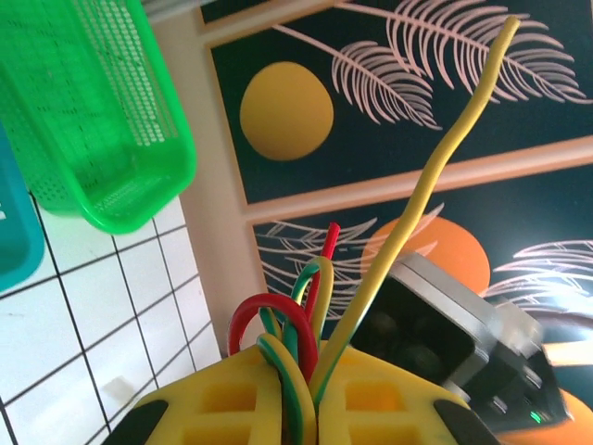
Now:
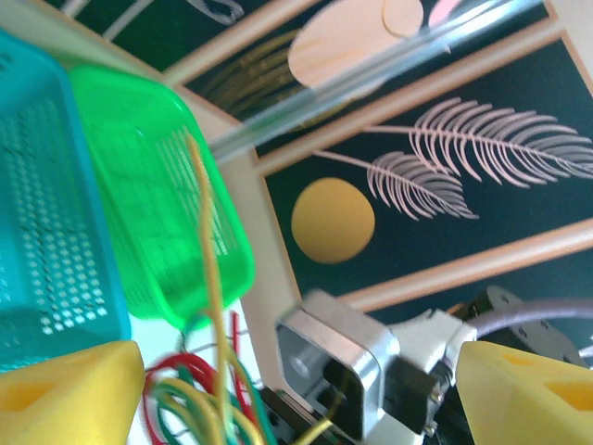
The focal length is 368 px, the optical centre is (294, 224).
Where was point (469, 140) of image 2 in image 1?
[451, 38]
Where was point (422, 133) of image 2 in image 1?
[402, 22]
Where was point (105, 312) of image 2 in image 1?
[3, 216]
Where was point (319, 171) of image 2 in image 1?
[277, 51]
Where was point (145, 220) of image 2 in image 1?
[56, 89]
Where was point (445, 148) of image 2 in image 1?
[423, 45]
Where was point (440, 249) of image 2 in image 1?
[396, 159]
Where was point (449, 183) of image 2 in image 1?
[420, 86]
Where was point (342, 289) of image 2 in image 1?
[289, 191]
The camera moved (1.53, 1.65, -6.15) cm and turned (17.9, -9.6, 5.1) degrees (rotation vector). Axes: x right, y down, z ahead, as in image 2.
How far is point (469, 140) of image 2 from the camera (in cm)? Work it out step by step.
Same point in image 1: (451, 38)
Lens distortion: small
Corrected for the turn = (451, 38) rotated by (-17.9, 9.6, -5.1) degrees = (496, 142)
Parallax in x = 496 - 469 = 27 px
Pixels from centre = 496 - 294 = 202 px
Depth = (focal length * move right - pixels from centre * move ahead) / parallax = (368 * 1.53 - 202 * (-6.15)) / 27 = (563.04 - (-1242.3)) / 27 = 1805.34 / 27 = 66.9 cm
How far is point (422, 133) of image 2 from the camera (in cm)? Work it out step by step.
Same point in image 1: (402, 22)
Lens distortion: small
Corrected for the turn = (402, 22) rotated by (-17.9, 9.6, -5.1) degrees = (443, 136)
Parallax in x = 443 - 422 = 21 px
Pixels from centre = 443 - 294 = 149 px
Depth = (focal length * move right - pixels from centre * move ahead) / parallax = (368 * 1.53 - 149 * (-6.15)) / 21 = (563.04 - (-916.35)) / 21 = 1479.39 / 21 = 70.4 cm
